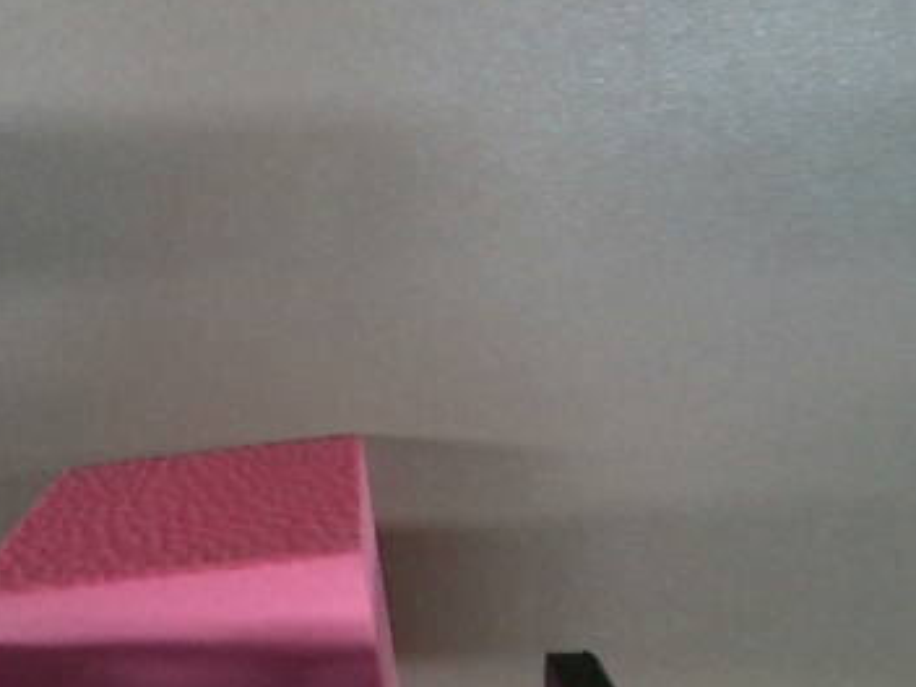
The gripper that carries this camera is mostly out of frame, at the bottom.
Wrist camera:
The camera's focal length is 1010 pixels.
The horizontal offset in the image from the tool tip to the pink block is 0.9 centimetres left.
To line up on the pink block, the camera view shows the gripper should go up.
